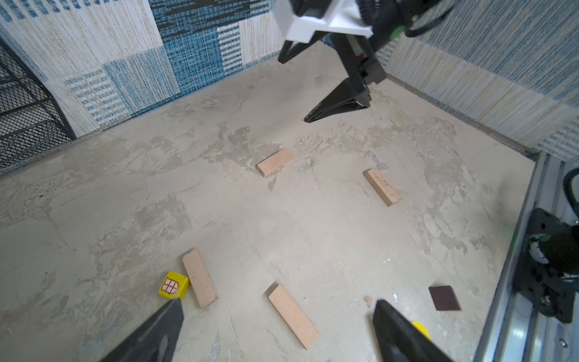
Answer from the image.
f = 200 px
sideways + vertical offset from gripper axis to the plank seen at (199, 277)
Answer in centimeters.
Left 11.0 centimeters, then down 16.7 centimeters
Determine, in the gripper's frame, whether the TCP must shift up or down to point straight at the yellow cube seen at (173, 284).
Down
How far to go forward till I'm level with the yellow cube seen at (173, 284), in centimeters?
12.7 centimeters
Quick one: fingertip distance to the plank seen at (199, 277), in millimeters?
243 millimeters
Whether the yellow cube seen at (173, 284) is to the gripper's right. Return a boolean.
False
